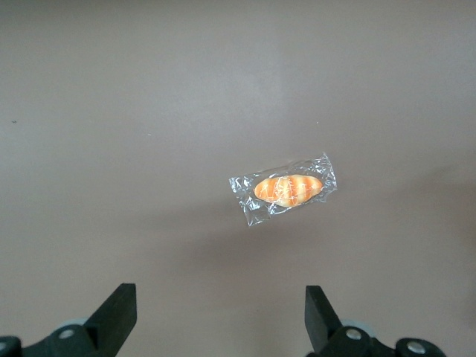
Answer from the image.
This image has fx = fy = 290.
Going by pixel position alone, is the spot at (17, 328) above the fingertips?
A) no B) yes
A)
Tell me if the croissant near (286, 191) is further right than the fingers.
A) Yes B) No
A)
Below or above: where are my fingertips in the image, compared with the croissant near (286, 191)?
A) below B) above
A)
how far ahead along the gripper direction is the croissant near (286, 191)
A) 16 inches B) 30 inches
A)
